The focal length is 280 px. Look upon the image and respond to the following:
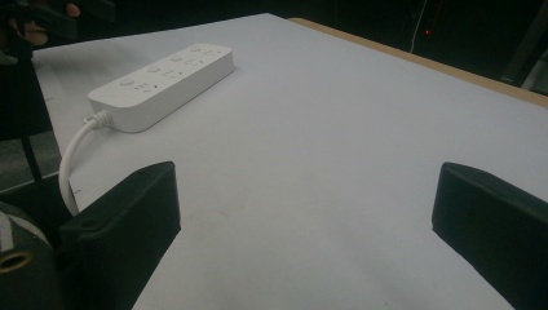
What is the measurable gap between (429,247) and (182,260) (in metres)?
0.170

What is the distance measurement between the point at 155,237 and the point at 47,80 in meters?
0.431

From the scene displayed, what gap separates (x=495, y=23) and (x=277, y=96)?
60.39 inches

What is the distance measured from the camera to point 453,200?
0.084 m

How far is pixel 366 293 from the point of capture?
0.556ft

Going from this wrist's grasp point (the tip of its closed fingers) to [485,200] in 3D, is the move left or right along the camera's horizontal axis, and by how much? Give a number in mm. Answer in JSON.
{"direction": "right", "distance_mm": 47}

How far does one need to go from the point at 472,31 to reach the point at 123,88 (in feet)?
5.742

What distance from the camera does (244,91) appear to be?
0.375 m

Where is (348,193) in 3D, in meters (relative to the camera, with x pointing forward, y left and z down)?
(0.235, -0.062, 0.032)

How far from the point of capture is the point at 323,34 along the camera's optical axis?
59.7cm

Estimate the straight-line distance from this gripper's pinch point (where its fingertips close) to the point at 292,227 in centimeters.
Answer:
10.5

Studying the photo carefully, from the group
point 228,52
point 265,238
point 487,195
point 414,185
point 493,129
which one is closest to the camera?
point 487,195

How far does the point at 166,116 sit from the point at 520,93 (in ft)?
1.642

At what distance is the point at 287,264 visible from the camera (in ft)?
0.601

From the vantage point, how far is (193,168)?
0.827 feet

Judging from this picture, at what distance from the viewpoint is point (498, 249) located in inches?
2.80

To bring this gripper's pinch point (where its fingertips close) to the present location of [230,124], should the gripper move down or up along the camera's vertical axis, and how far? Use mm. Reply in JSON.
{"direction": "up", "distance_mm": 40}

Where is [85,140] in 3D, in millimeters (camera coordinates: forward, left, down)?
(279, 188, -15)

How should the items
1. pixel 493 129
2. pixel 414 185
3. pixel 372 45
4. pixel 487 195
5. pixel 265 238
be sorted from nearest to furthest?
1. pixel 487 195
2. pixel 265 238
3. pixel 414 185
4. pixel 493 129
5. pixel 372 45

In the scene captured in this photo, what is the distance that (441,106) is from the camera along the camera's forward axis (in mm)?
358

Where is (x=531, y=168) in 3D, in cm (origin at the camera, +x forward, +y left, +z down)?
(26.6, -24.6, 1.3)

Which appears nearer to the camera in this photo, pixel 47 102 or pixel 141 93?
pixel 141 93

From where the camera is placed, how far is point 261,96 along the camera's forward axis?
36.6 cm

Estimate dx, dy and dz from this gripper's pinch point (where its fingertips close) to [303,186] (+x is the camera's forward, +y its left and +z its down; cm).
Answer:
(12.7, -1.6, 2.1)

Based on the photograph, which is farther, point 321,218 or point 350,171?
point 350,171

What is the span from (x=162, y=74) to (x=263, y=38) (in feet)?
0.918

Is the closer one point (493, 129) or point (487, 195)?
point (487, 195)
